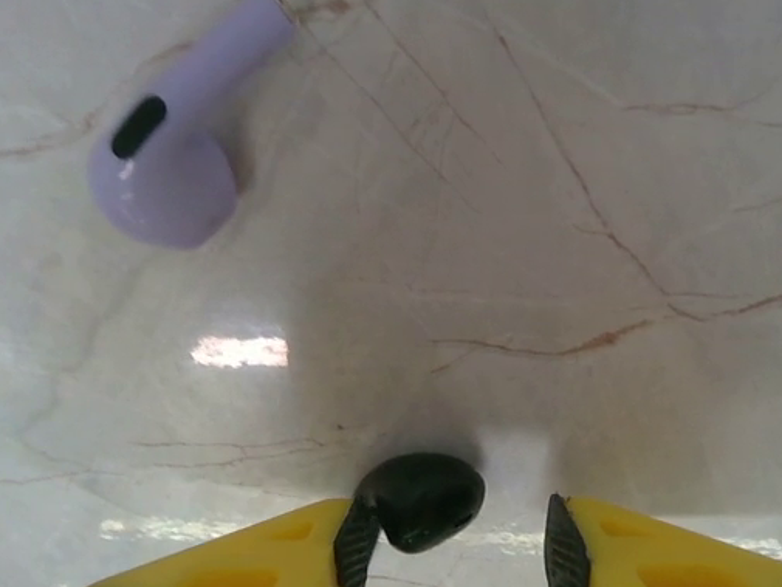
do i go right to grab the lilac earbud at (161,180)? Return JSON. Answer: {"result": false}
